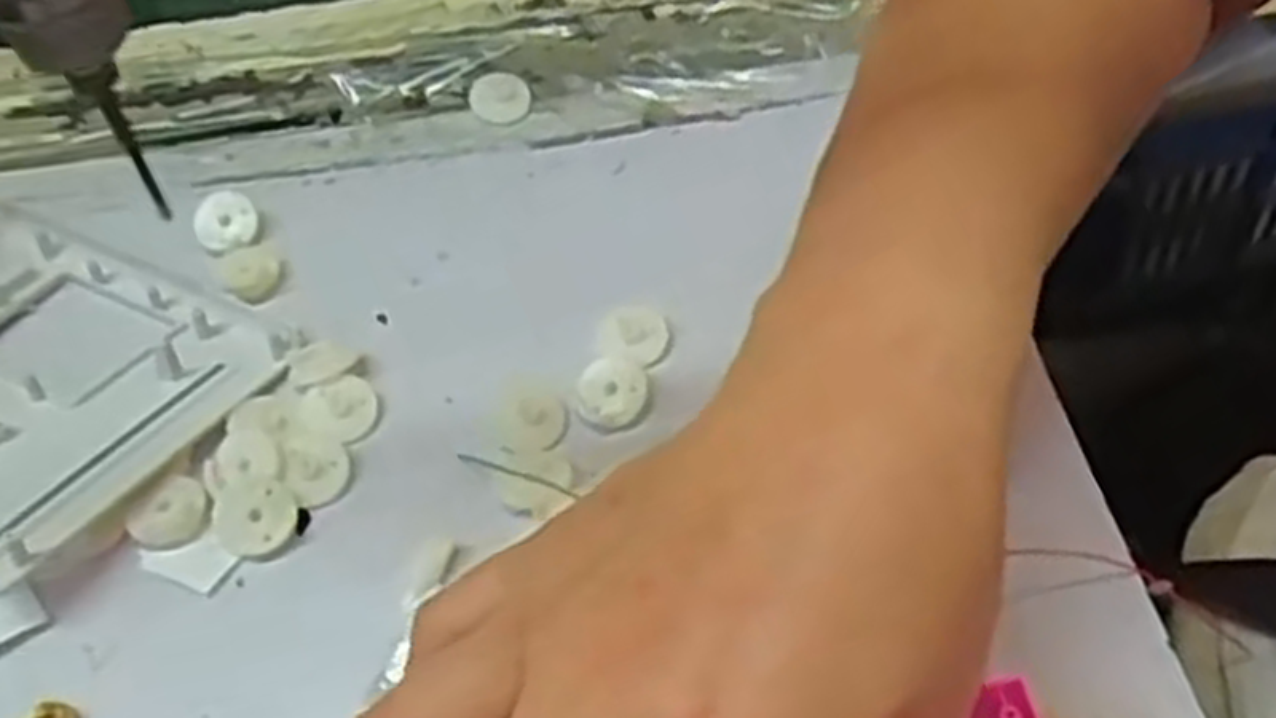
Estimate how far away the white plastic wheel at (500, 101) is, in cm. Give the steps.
Edge pixels: (467, 98), (532, 98)
True size: about 2.5 cm
Size in pixels = 532 - 467 = 65 px
Focal length: about 1270 px
Depth = focal length * true size / size in pixels = 1270 * 2.5 / 65 = 48.8 cm
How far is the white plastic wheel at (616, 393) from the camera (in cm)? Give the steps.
Edge pixels: (576, 393), (649, 393)
True size: about 2.2 cm
Size in pixels = 649 - 576 = 73 px
Depth = focal length * true size / size in pixels = 1270 * 2.2 / 73 = 38.3 cm
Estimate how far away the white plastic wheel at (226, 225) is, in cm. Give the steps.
Edge pixels: (192, 221), (259, 221)
True size: about 2.4 cm
Size in pixels = 259 - 192 = 67 px
Depth = focal length * true size / size in pixels = 1270 * 2.4 / 67 = 45.5 cm
